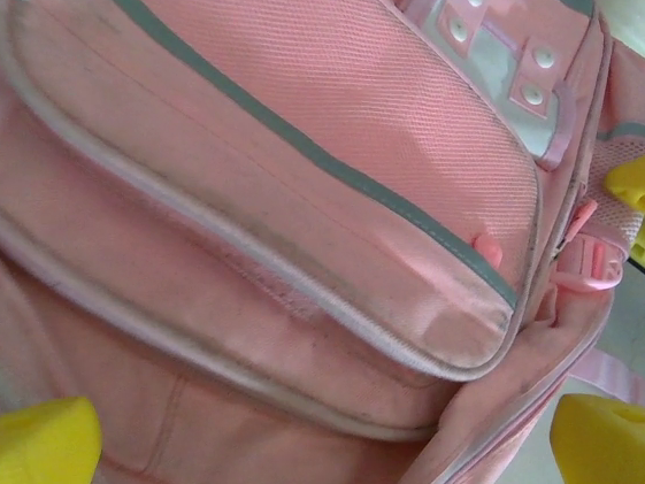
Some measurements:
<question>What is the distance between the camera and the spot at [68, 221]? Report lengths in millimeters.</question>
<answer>128 millimeters</answer>
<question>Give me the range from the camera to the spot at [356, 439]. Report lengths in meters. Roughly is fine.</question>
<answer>0.17 meters</answer>
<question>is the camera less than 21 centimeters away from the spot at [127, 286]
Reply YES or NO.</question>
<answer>YES</answer>
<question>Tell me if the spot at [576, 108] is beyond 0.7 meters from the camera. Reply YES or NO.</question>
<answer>NO</answer>
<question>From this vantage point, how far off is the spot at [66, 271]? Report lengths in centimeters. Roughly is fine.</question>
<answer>12 centimeters</answer>
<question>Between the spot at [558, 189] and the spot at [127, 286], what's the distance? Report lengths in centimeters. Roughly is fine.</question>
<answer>22 centimeters</answer>
